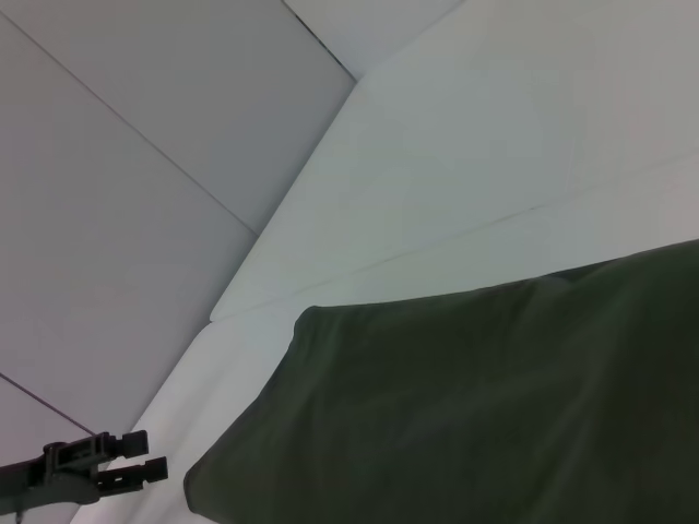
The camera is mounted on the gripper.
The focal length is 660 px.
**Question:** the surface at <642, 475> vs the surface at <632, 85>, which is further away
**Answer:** surface at <632, 85>

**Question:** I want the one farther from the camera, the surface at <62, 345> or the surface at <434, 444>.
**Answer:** surface at <62, 345>

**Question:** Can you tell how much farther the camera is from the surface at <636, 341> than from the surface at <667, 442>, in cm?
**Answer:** 5.3

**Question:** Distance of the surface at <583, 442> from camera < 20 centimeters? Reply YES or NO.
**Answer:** NO

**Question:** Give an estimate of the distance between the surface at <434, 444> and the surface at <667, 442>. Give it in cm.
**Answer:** 14.9

